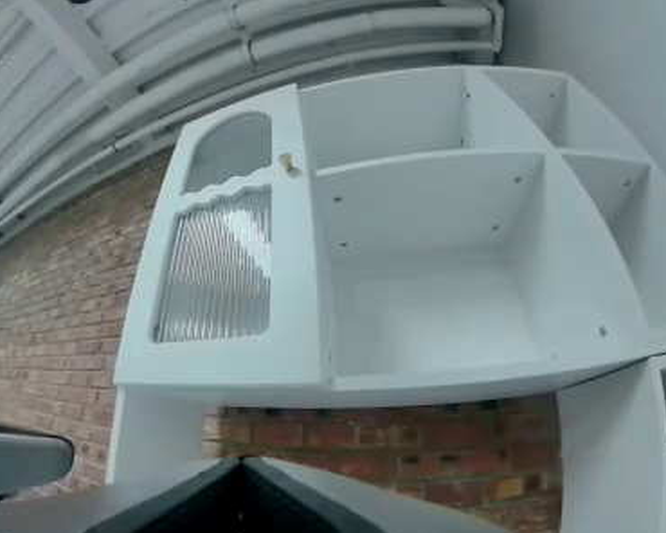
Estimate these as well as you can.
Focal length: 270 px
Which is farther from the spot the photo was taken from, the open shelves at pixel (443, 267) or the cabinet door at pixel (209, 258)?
That would be the open shelves.
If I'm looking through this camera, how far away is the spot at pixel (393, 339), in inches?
Approximately 21 in.
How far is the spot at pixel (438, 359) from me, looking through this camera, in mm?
Somewhere near 508 mm.
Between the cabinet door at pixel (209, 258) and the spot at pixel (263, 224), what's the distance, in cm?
Looks like 10 cm.
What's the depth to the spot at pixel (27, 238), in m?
About 1.19 m from the camera.
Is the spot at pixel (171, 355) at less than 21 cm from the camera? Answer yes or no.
no
